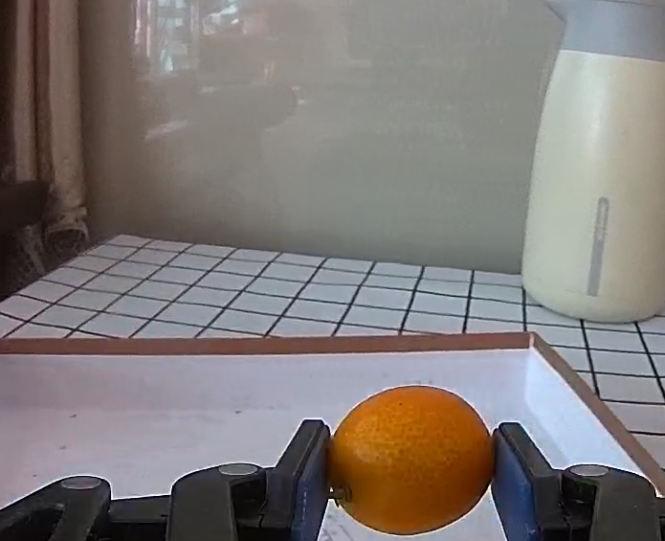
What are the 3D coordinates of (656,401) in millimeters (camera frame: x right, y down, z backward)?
(210, 87, -430)

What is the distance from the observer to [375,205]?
0.720m

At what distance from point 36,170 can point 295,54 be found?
31.2 centimetres

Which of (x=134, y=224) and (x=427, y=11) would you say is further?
(x=134, y=224)

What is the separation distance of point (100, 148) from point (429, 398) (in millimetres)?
713

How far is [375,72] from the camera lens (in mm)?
682

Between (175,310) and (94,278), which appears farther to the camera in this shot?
(94,278)

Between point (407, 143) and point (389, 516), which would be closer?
point (389, 516)

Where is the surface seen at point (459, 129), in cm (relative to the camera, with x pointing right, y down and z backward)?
(12.2, -13.6, -67.8)

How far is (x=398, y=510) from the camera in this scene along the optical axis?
0.438 ft

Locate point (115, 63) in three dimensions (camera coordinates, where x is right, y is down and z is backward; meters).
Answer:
(-0.243, -0.225, -0.744)

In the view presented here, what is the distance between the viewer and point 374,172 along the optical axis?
71.0 centimetres

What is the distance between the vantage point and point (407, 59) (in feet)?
2.203

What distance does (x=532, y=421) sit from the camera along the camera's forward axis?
0.408 meters

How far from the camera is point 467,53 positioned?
0.655 metres

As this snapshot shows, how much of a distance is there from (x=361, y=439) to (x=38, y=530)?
69mm

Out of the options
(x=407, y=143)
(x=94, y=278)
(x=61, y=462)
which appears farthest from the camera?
(x=407, y=143)

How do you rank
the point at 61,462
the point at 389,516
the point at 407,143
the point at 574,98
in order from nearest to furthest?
the point at 389,516, the point at 61,462, the point at 574,98, the point at 407,143

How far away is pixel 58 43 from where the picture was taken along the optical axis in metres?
0.707

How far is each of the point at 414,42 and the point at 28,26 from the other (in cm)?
41.3

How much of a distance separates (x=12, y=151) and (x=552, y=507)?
0.754 metres

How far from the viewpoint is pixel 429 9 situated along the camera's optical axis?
652mm

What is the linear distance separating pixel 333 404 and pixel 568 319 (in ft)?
0.797
